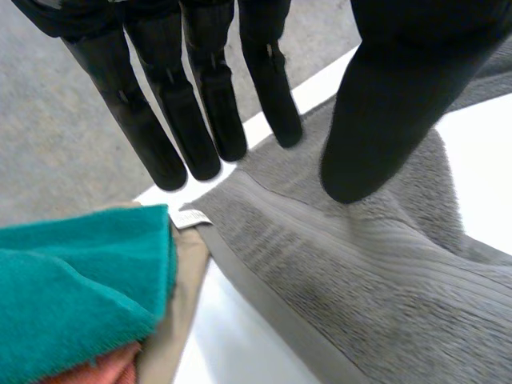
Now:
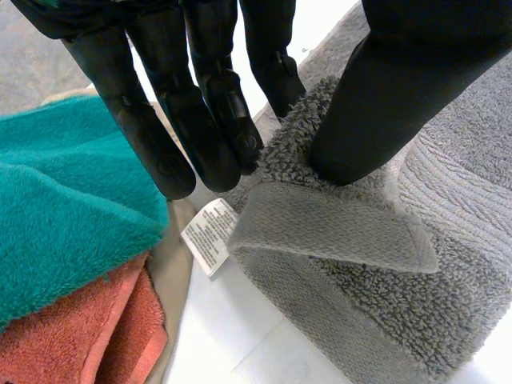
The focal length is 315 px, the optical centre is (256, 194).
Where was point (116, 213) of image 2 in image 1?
[116, 300]
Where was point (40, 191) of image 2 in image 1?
[61, 277]
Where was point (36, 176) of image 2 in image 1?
[62, 265]
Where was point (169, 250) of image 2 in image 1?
[158, 345]
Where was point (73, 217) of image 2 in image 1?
[80, 301]
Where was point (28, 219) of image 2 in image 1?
[44, 299]
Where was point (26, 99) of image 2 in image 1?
[77, 210]
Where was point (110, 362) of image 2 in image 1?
out of view
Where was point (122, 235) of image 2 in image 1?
[116, 321]
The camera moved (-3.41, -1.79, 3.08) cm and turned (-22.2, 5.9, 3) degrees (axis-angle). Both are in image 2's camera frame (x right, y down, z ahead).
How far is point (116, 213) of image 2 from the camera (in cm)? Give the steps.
Same point in image 1: (116, 300)
Lens distortion: small
With the camera's turn undone = (116, 300) rotated by (22.2, -5.9, -3) degrees = (87, 184)
Shift in x = 87 - 116 = -29 px
Pixels from centre = 87 - 256 = -169 px
Depth = (focal length * move right - pixels from centre * move ahead) / shift = (315 * (-3.41) - (-169) * 3.08) / (-29) = (-1074.15 - (-520.52)) / (-29) = -553.63 / (-29) = 19.1 cm
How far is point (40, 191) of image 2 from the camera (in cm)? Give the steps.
Same point in image 1: (61, 277)
Lens distortion: small
With the camera's turn undone = (61, 277) rotated by (22.2, -5.9, -3) degrees = (22, 166)
Shift in y = 166 - 191 = -25 px
Pixels from centre = 166 - 194 = -28 px
Depth = (focal length * move down - pixels from centre * move ahead) / shift = (315 * (-1.79) - (-28) * 3.08) / (-25) = (-563.85 - (-86.24)) / (-25) = -477.61 / (-25) = 19.1 cm
